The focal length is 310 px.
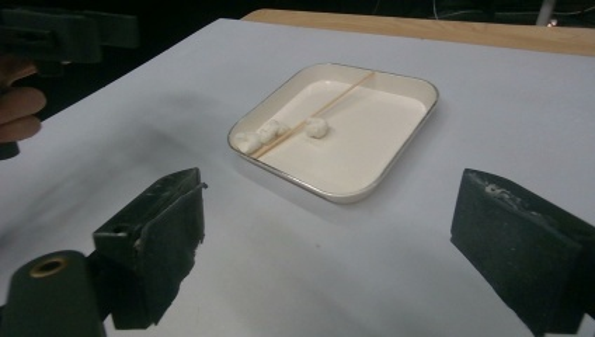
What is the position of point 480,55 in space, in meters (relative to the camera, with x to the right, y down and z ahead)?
(0.189, -0.116, 0.312)

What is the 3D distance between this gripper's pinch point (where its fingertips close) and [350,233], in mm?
102

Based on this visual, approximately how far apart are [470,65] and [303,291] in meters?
0.274

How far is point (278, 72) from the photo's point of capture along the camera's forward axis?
1.258 ft

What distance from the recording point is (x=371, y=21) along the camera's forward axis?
1.565 feet

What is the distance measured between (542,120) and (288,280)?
0.742 ft

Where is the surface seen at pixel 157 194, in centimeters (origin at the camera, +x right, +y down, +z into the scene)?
(-3.4, 0.6, 7.3)

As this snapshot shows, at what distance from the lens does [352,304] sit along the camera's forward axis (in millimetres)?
172

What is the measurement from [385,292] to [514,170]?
0.413 ft

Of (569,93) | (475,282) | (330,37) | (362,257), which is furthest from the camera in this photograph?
(330,37)

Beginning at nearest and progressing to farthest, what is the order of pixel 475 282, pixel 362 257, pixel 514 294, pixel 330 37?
1. pixel 514 294
2. pixel 475 282
3. pixel 362 257
4. pixel 330 37

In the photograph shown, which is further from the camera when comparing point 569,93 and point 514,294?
point 569,93

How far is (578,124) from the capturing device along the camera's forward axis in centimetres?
22.3

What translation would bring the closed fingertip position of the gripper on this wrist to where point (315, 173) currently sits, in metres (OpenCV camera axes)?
(0.006, -0.002, 0.135)

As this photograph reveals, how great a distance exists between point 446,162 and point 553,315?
0.583 feet

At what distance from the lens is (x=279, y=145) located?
281 millimetres

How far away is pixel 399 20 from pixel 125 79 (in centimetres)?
43.7

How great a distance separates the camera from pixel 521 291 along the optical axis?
6.8 centimetres

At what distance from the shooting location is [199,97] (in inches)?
15.14

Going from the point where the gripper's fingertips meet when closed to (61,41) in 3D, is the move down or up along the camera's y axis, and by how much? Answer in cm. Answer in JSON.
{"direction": "up", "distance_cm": 7.5}

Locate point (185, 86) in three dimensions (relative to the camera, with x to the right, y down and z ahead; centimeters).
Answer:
(-15.2, -11.2, 41.6)

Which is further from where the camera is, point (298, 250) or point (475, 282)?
point (298, 250)

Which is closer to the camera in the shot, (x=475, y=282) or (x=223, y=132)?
(x=475, y=282)

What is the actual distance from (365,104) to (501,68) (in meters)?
0.134

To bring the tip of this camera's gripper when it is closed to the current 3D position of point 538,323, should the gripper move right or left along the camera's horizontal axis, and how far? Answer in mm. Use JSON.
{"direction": "right", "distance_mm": 43}

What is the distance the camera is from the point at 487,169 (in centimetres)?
21.4

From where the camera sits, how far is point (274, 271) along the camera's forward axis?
0.197 meters
